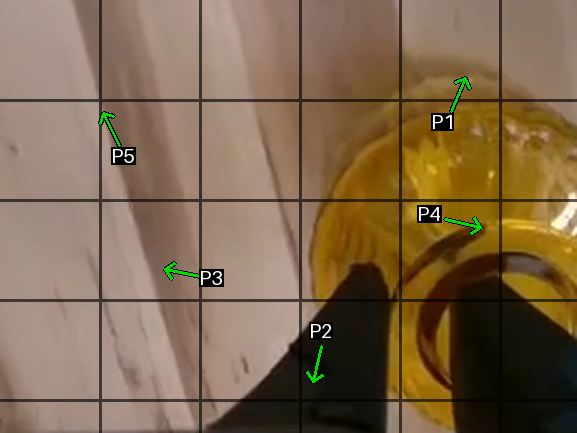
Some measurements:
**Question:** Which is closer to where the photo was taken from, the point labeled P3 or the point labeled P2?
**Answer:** The closer one is the point labeled P2.

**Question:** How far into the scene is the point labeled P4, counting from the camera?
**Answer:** It's 10.5 cm away.

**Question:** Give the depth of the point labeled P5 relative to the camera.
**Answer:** The camera is 19.9 cm from the point labeled P5.

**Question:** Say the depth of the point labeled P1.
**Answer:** Approximately 18.0 cm.

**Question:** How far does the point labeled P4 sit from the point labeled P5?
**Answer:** About 13.0 cm.

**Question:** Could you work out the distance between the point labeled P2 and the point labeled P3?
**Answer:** Estimated: 14.9 cm.

